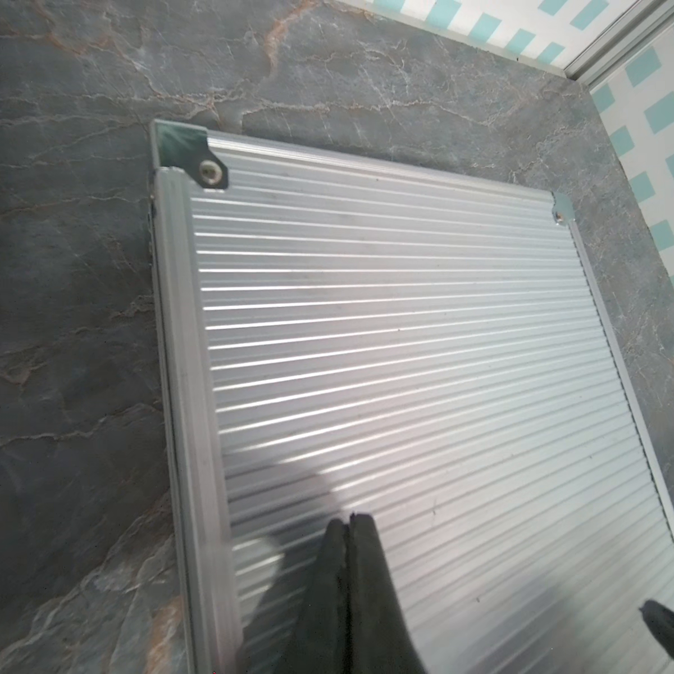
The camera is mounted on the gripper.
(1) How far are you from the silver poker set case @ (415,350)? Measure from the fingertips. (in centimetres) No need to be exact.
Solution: 6 cm.
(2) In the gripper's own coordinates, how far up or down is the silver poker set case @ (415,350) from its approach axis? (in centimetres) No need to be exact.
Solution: 2 cm up.
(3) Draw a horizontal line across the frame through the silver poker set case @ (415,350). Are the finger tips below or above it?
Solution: Below.
